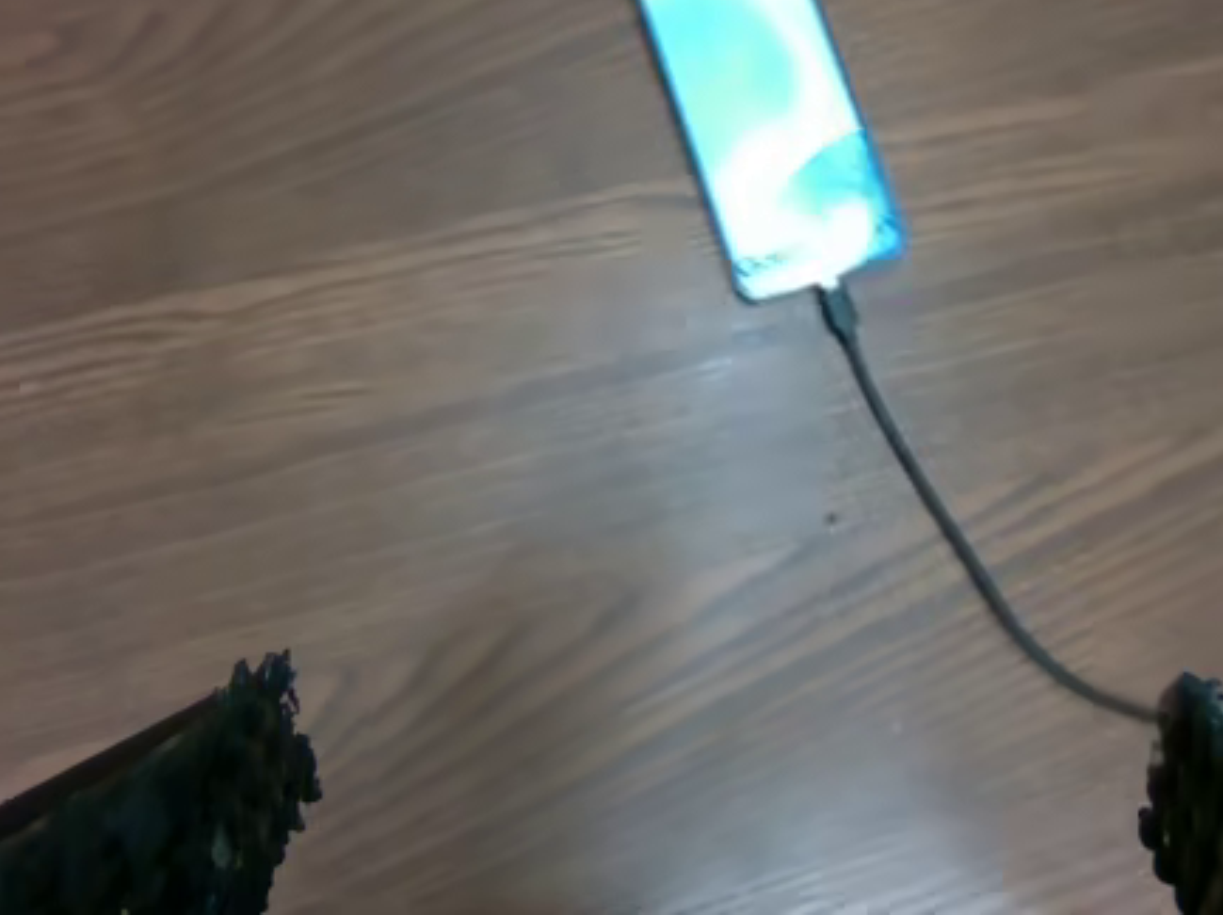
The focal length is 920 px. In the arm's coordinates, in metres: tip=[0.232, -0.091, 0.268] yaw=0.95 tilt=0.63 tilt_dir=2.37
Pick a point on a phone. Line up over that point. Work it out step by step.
Phone: pixel (741, 38)
Going straight down, the gripper lands at: (648, 608)
Offset right in the picture ≈ 0.032 m
Offset up in the picture ≈ 0.241 m
Picture right, in the arm's axes = (cos(yaw), sin(yaw)) = (cos(0.95), sin(0.95)) = (0.582, 0.813)
Picture up, in the arm's axes = (-sin(yaw), cos(yaw)) = (-0.813, 0.582)
Move = offset right * picture right + offset up * picture up = 0.032 * (0.582, 0.813) + 0.241 * (-0.813, 0.582) = (-0.177, 0.166) m
Goal = tip + move = (0.232, -0.091) + (-0.177, 0.166) = (0.055, 0.075) m
Distance to move = sqrt((-0.177)^2 + 0.166^2) = 0.243 m
Lined up already (within 0.02 m)? 0.243 >= 0.02, so no
